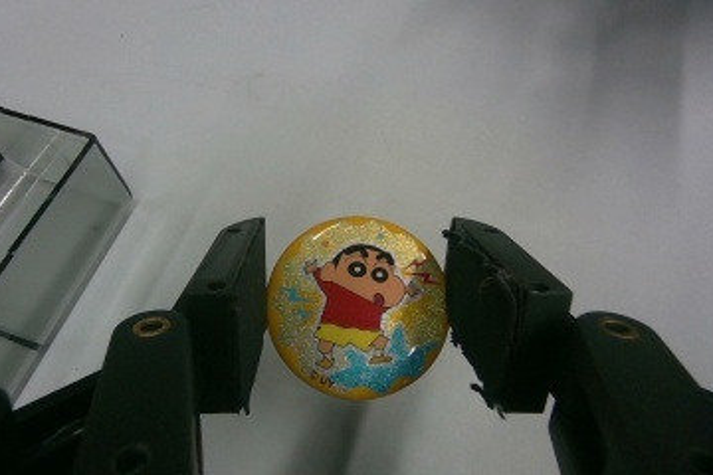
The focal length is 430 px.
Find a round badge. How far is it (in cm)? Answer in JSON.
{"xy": [355, 289], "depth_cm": 8.9}
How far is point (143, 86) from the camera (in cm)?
20.2
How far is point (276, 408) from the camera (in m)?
0.139
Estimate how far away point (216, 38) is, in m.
0.216
